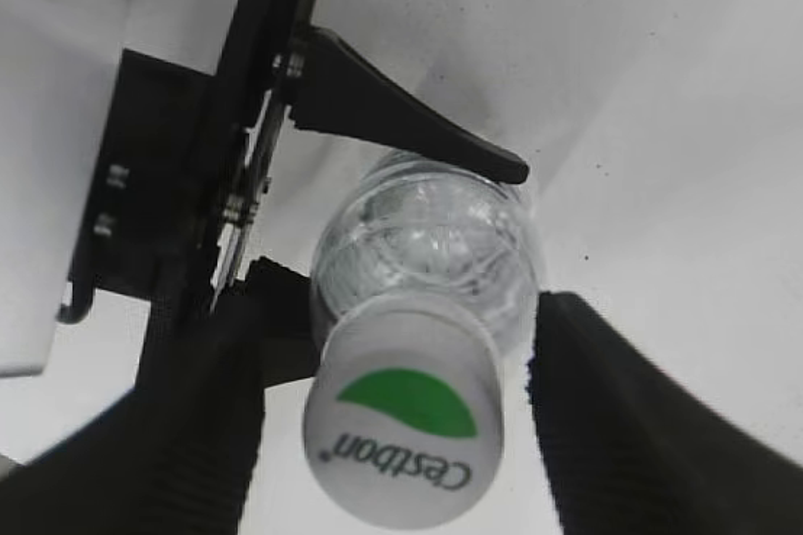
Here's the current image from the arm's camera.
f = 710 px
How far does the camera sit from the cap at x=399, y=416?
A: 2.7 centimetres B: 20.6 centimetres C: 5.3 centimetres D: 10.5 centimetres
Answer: D
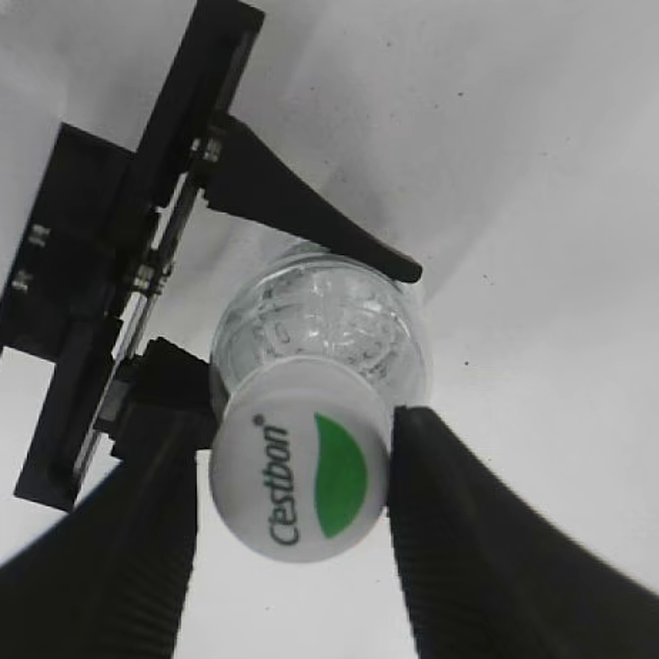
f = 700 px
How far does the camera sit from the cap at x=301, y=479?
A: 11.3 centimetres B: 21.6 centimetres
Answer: A
